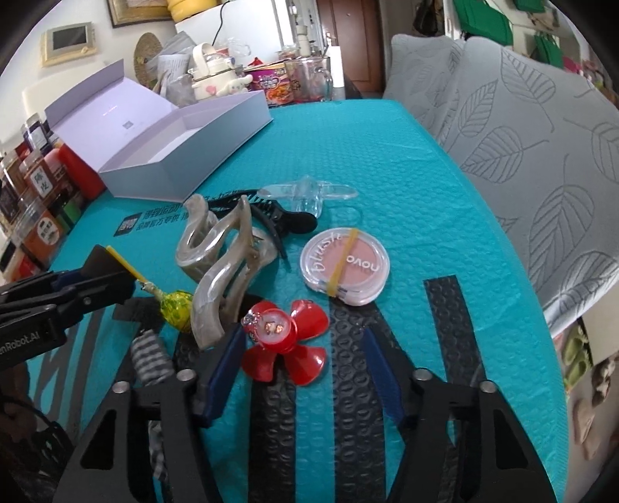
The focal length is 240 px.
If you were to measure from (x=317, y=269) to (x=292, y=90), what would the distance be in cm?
39.0

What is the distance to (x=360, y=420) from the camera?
3.76 inches

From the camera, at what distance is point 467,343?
10.6 centimetres

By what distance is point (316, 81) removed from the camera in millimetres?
325

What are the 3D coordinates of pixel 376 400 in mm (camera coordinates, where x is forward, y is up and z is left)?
(101, -68, -36)

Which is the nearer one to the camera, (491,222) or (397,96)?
(491,222)

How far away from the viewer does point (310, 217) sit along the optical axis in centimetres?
16.5

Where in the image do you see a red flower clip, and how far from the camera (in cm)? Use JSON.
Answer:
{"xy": [284, 341], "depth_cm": 10.4}

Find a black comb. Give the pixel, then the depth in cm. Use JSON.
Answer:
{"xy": [279, 219], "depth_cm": 16.2}

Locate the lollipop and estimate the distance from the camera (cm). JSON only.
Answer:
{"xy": [176, 306], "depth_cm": 12.3}

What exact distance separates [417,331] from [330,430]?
0.070 metres

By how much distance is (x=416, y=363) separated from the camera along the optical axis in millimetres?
108

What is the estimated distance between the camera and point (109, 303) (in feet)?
0.359

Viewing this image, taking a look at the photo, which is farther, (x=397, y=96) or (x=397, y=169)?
(x=397, y=96)

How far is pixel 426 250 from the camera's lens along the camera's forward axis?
14.9 cm

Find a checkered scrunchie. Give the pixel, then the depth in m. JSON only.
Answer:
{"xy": [149, 356], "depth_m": 0.112}

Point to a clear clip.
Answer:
[310, 194]

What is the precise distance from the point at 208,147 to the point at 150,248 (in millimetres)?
137

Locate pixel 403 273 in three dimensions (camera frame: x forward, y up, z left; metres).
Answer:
(0.142, -0.006, -0.063)

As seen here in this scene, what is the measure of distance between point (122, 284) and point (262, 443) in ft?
0.410

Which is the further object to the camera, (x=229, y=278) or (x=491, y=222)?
(x=491, y=222)

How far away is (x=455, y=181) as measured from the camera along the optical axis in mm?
182
